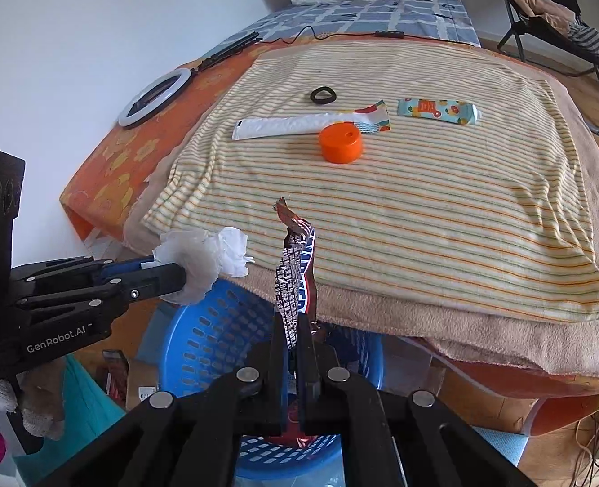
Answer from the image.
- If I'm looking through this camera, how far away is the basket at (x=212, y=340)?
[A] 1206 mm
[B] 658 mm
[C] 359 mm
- C
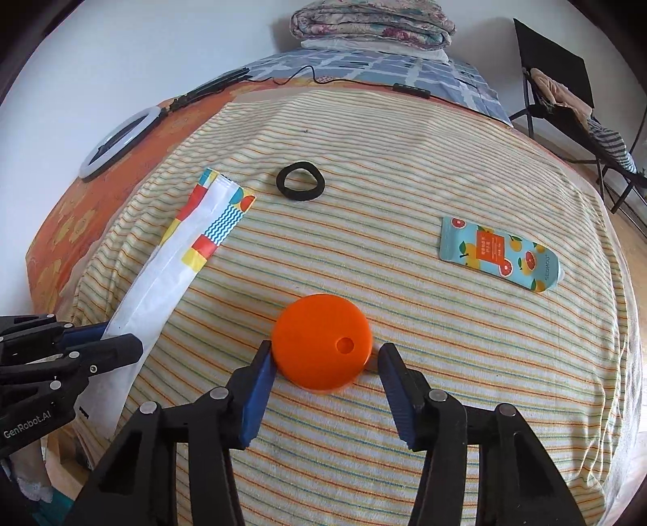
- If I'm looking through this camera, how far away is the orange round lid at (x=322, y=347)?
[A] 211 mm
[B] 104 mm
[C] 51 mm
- B
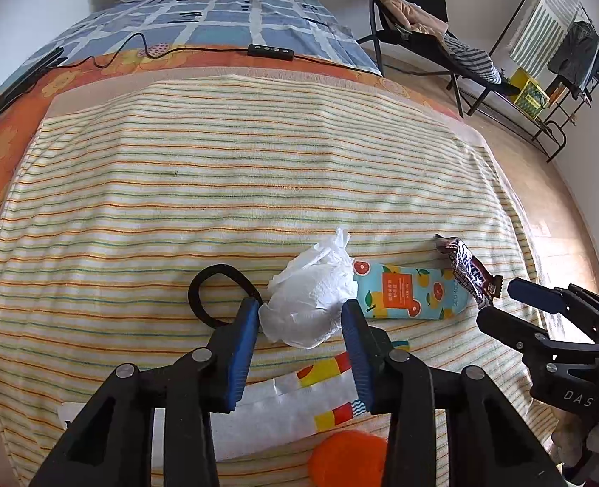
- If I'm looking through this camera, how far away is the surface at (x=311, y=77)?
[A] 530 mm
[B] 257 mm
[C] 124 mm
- B
